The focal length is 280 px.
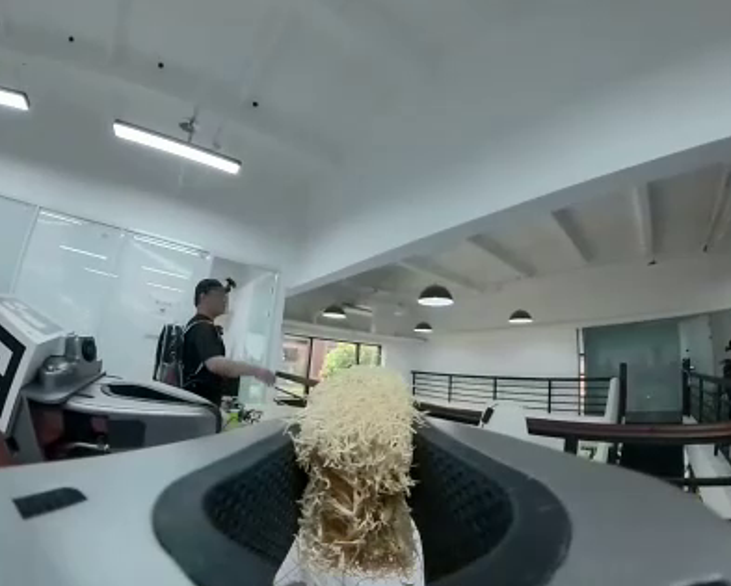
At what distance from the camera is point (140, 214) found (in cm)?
281.6

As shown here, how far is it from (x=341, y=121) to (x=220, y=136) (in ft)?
5.08

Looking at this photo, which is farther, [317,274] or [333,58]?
[317,274]

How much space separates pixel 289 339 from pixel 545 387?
6660mm

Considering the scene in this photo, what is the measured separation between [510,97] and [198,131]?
135.07 inches

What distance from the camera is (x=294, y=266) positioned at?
13.023 feet

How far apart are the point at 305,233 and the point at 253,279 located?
1014mm

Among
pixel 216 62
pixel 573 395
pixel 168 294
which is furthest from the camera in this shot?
pixel 573 395

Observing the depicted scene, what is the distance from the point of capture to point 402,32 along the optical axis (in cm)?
191.2

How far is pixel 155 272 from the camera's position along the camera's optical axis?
2.89 metres

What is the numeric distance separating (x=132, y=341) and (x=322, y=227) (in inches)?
105.08

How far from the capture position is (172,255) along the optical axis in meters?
3.03

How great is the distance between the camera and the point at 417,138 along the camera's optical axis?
2.38m

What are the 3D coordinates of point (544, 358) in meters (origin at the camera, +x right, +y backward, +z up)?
(4.545, -6.380, -1.682)

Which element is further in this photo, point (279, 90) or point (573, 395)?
point (573, 395)

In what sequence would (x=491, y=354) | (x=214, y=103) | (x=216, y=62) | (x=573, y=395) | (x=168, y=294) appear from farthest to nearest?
(x=491, y=354) > (x=573, y=395) > (x=168, y=294) > (x=214, y=103) > (x=216, y=62)

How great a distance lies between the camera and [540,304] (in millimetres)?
6503

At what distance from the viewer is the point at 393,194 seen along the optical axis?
2.52 meters

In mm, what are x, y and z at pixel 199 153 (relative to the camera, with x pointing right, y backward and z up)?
(-1474, -2132, 1232)

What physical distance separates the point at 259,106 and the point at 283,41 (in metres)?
0.83

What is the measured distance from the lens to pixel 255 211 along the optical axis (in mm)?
3715

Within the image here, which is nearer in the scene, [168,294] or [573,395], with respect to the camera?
[168,294]

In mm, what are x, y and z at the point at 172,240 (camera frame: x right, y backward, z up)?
(-2371, -3026, 628)
